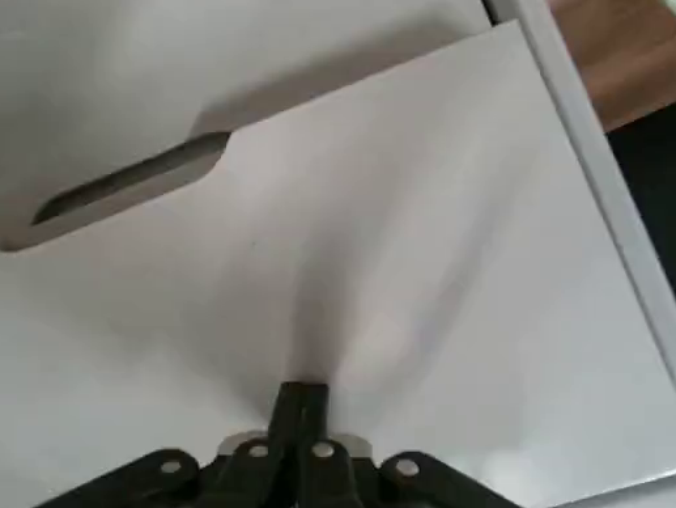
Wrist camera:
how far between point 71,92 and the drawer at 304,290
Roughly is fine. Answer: 0.15 m
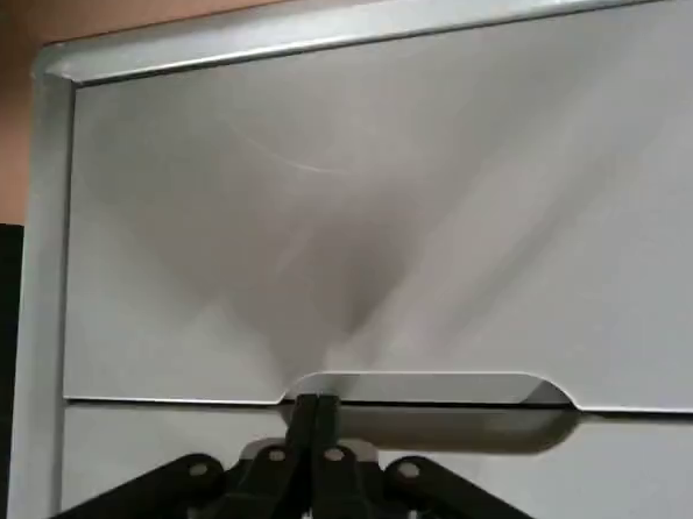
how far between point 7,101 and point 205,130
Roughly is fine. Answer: 0.15 m
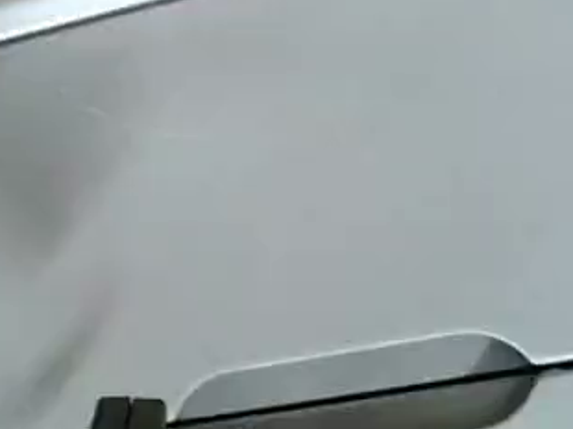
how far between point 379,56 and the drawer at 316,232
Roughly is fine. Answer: 0.06 m
